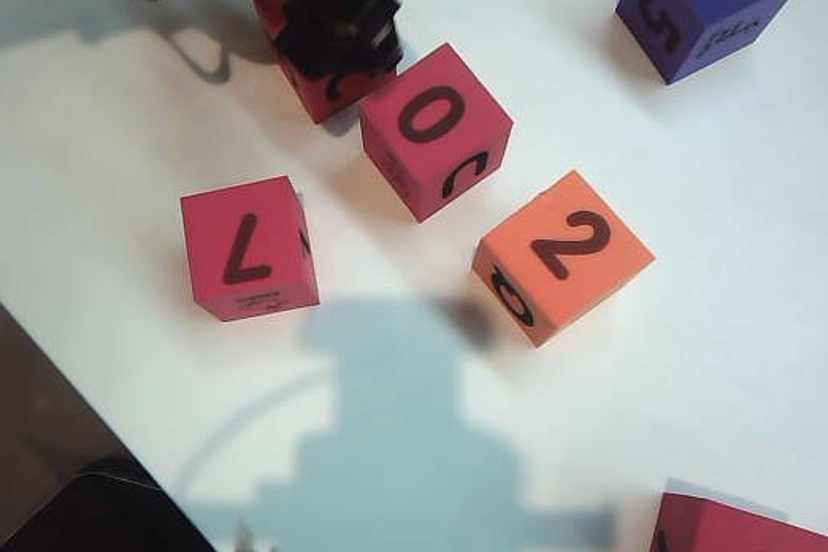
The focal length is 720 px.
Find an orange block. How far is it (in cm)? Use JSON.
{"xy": [562, 253], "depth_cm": 30.3}
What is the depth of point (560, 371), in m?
0.341
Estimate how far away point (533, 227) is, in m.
0.306
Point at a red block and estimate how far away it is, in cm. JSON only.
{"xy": [248, 243], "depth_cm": 31.9}
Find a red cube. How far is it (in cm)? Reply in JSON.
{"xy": [435, 126], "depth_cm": 32.2}
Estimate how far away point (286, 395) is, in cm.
35.3
